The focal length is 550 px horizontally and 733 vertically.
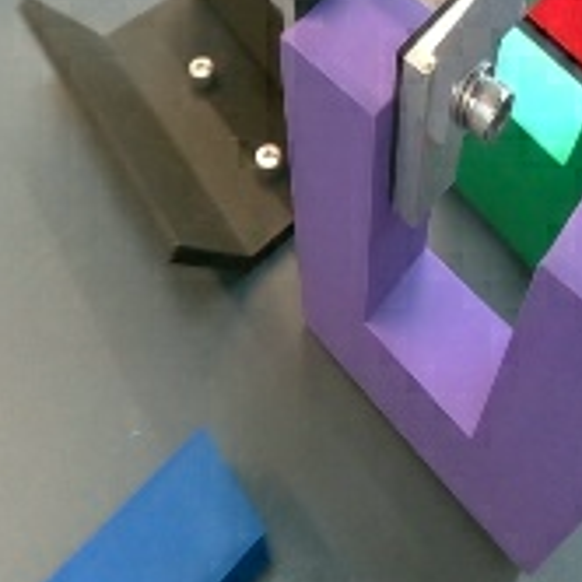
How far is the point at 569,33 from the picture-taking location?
25.0cm

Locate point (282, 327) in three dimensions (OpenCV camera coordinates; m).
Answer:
(-0.003, 0.010, 0.210)

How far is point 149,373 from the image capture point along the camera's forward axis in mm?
205

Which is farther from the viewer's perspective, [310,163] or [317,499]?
[317,499]

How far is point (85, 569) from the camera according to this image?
0.498 feet

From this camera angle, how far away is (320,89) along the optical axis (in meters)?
0.124

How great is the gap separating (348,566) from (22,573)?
0.102 meters

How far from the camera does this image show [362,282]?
15.7 centimetres

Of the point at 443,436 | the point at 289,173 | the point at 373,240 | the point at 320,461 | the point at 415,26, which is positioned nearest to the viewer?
the point at 415,26

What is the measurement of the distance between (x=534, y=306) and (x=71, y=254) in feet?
0.596

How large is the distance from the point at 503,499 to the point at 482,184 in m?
0.102

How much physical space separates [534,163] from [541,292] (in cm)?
10.1

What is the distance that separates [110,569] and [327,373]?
86 mm

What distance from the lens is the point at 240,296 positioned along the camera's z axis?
21.5 centimetres

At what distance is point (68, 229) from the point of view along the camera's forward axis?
23.0 centimetres

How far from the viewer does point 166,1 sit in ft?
0.889

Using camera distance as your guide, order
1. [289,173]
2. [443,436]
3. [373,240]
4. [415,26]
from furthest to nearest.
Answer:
[289,173], [443,436], [373,240], [415,26]

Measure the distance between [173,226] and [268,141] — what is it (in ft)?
0.218

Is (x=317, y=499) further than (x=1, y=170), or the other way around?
(x=1, y=170)

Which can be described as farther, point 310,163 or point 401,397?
point 401,397

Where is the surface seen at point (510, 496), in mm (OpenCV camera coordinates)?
(61, 43, 150)

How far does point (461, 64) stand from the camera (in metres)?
0.104

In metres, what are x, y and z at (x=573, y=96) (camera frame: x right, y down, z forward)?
(0.104, -0.054, 0.189)
